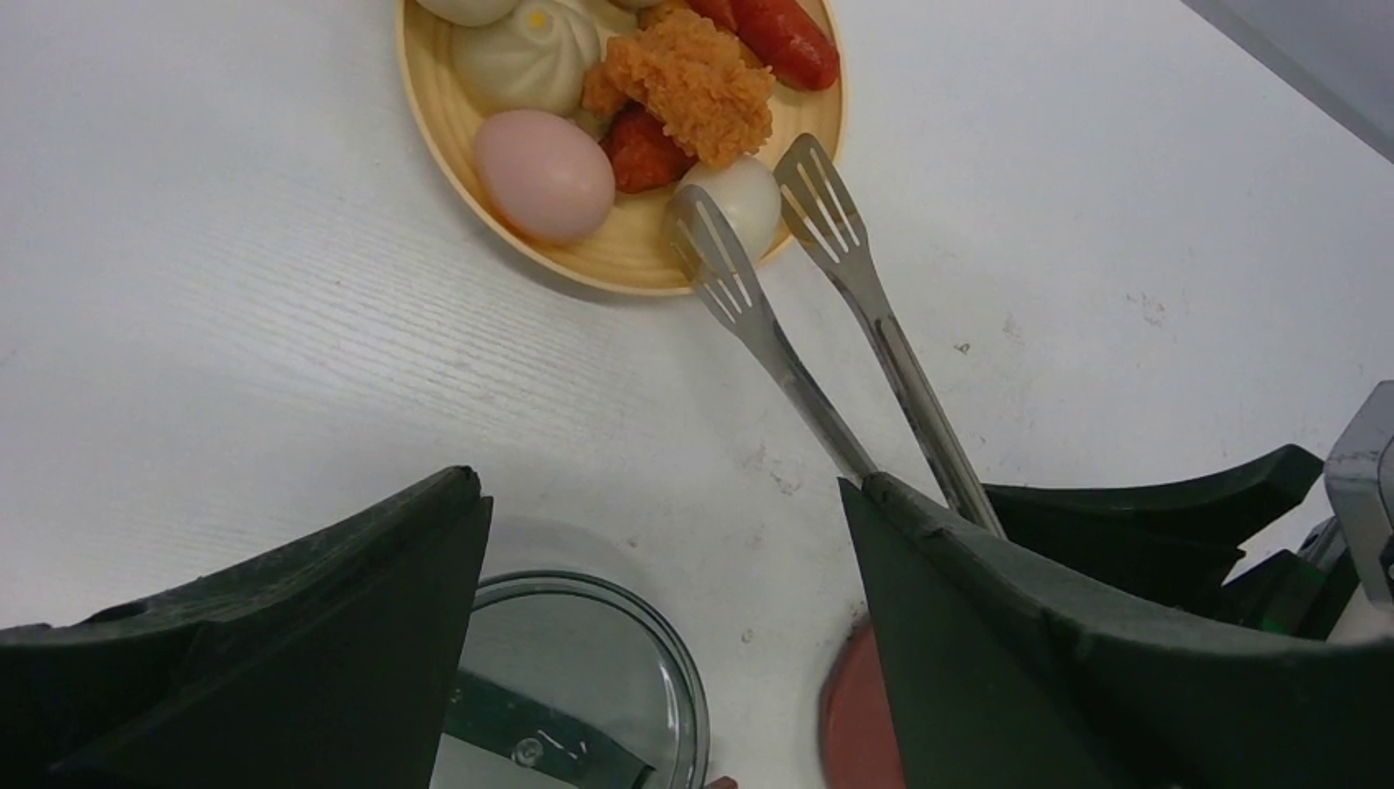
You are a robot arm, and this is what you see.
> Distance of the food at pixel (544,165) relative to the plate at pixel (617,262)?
Straight line: 5.8 centimetres.
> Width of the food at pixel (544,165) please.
5.8 centimetres wide.
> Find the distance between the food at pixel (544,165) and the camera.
I'd estimate 27.1 centimetres.
